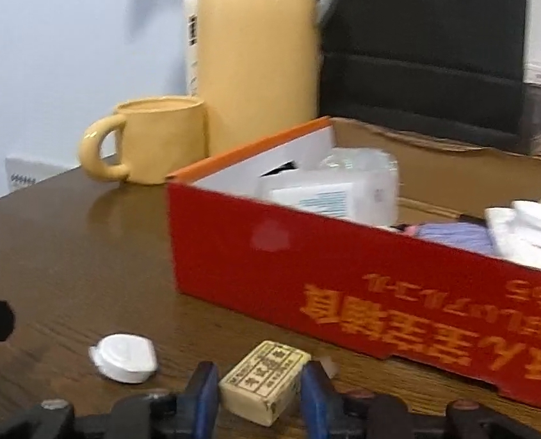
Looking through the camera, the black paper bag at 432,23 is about 0.51 m away.
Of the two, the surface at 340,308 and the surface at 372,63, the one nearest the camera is the surface at 340,308.
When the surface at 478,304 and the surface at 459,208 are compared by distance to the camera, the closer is the surface at 478,304.
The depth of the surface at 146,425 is 0.08 m.
